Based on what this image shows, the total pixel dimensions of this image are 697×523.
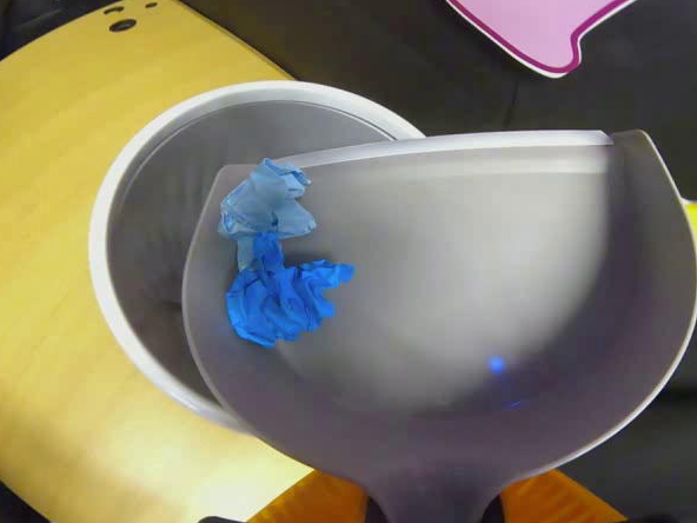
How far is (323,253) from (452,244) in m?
0.06

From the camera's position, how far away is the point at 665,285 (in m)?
0.11

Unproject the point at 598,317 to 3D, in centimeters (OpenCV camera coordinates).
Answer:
(10.2, 2.6, 12.9)

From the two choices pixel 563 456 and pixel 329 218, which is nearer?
pixel 563 456

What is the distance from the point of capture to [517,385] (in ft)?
0.44

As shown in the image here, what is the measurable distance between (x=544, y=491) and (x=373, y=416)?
0.250 feet

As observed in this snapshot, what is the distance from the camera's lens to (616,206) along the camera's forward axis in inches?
5.34

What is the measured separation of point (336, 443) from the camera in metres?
0.12

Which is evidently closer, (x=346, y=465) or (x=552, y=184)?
(x=346, y=465)

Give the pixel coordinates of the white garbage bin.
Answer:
(144, 199)

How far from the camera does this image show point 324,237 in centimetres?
17.5

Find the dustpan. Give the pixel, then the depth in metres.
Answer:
(473,317), 0.150 metres

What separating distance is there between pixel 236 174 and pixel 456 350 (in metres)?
0.14

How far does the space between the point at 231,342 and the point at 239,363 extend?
11mm

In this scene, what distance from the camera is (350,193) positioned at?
0.567ft

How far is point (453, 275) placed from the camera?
15.6 cm

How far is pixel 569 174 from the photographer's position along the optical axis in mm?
143

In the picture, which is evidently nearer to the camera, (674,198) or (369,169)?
(674,198)

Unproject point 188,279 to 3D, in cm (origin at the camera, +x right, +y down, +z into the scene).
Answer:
(-6.9, 0.8, 15.1)
